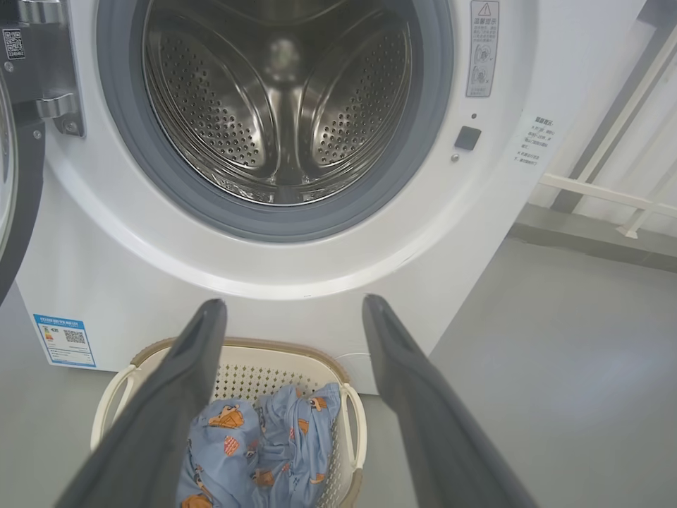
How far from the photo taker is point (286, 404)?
46.0 centimetres

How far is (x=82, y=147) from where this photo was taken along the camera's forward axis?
0.31 m

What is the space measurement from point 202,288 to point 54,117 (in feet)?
0.77

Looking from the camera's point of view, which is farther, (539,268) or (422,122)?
(539,268)

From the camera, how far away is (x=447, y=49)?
0.31 m

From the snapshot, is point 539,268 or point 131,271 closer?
point 131,271

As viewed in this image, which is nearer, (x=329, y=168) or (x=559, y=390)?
(x=329, y=168)

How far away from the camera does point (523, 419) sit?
26.56 inches

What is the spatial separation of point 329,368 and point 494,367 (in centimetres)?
45.4

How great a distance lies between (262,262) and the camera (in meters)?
0.43

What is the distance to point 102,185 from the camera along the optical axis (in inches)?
13.33

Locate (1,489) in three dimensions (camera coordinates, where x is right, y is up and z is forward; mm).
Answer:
(-398, -282, 354)

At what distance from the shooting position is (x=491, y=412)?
0.67 meters

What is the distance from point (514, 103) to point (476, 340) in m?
0.61

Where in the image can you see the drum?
[281, 106]

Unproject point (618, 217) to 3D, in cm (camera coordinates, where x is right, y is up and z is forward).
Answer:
(108.2, 14.2, 141.4)

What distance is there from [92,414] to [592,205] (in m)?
1.71

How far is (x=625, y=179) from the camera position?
1297 mm
